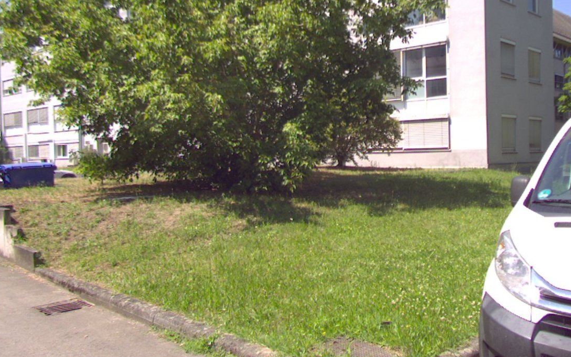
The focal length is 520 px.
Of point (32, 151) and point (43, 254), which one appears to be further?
point (32, 151)

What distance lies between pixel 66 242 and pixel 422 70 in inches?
662

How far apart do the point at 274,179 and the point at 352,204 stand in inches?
64.3

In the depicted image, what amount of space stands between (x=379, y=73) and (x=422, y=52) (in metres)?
12.5

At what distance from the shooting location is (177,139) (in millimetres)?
10026

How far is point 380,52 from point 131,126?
17.3 ft

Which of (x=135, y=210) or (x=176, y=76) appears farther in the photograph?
(x=135, y=210)

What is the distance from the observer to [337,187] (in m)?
14.3

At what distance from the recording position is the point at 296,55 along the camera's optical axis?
30.0 feet

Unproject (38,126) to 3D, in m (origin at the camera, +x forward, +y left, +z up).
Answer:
(47.53, 21.29, 4.43)

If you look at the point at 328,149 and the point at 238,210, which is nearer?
the point at 238,210

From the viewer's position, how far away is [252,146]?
11676 mm

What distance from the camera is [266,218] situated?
919 centimetres

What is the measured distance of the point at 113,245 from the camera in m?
8.37

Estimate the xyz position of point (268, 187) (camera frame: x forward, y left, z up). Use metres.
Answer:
(10.15, 0.31, -0.16)

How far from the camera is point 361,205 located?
10.3 metres

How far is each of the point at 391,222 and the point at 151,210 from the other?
4448 mm

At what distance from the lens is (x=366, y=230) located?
327 inches

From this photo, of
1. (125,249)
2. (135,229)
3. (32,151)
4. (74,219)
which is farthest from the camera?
(32,151)

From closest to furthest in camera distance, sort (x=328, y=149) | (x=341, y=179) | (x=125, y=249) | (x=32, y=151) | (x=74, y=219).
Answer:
(x=125, y=249) → (x=74, y=219) → (x=328, y=149) → (x=341, y=179) → (x=32, y=151)

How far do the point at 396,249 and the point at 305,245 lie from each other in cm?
133

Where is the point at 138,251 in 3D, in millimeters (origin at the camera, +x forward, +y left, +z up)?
(7996, 2156, -1042)

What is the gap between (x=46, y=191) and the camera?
14946 millimetres
